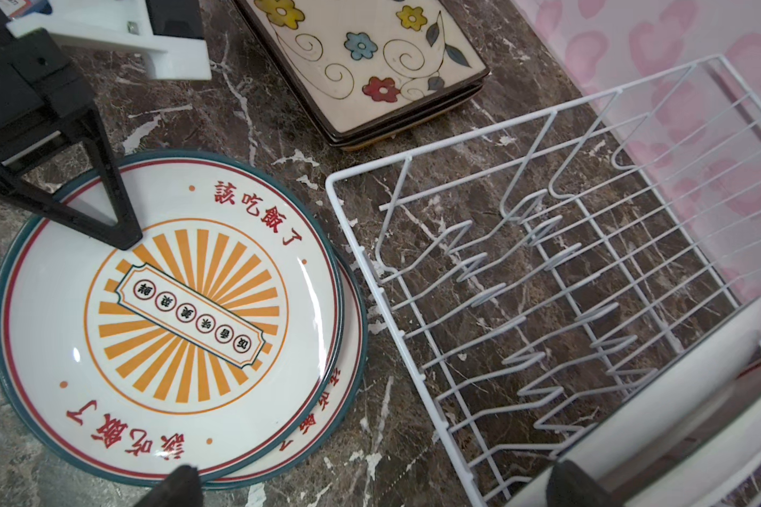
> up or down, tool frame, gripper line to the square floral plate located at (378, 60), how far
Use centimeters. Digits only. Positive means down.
-11.0
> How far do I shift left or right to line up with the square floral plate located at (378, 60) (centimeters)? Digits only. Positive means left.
-1.0
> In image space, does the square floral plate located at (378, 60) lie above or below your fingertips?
above
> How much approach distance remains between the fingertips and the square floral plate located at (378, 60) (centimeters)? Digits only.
36.8
